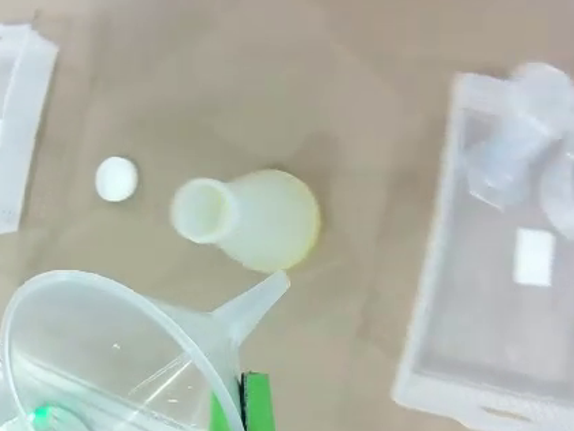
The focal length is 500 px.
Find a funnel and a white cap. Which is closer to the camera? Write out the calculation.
Funnel: pixel (113, 371), depth ~ 17.0 cm
White cap: pixel (116, 173), depth ~ 58.0 cm
Comparison: 17.0 < 58.0
Answer: funnel
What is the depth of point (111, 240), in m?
0.596
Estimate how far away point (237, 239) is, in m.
0.383
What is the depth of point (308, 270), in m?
0.498
